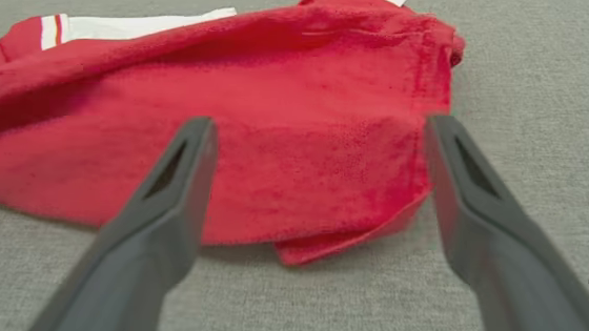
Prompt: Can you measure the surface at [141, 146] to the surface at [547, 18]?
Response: I get 28.3 cm.

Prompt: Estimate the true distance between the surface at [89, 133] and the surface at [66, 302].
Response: Approximately 17.1 cm.

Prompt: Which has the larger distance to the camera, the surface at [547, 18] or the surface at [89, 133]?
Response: The surface at [547, 18] is more distant.

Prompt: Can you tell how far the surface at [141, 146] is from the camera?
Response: Somewhere near 22.8 cm.

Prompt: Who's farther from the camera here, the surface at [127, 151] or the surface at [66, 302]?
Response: It would be the surface at [127, 151].

